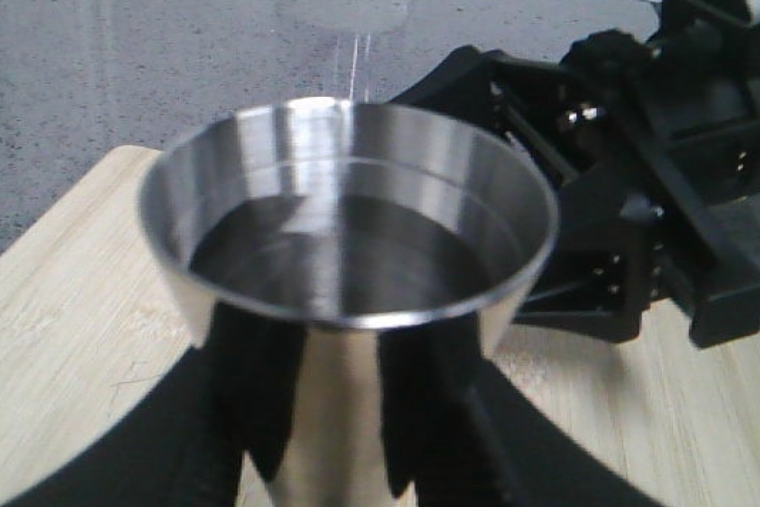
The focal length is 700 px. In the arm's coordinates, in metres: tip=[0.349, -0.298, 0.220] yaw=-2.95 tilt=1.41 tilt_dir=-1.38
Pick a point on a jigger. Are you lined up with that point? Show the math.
Jigger: pixel (352, 251)
Spot straight below the gripper: (332, 354)
Error right in the image ~ 0.001 m
Error up in the image ~ 0.000 m
Image right, in the arm's axes = (cos(yaw), sin(yaw)) = (cos(-2.95), sin(-2.95)) = (-0.982, -0.190)
Image up, in the arm's axes = (-sin(yaw), cos(yaw)) = (0.190, -0.982)
Move = error right * image right + error up * image up = 0.001 * (-0.982, -0.190) + 0.000 * (0.190, -0.982) = (-0.001, 0.000) m
Target = tip + move = (0.349, -0.298) + (-0.001, 0.000) = (0.348, -0.298) m
Distance to move = sqrt((-0.001)**2 + 0.000**2) = 0.001 m
Lined up (within 0.02 m)? 0.001 < 0.02, so yes
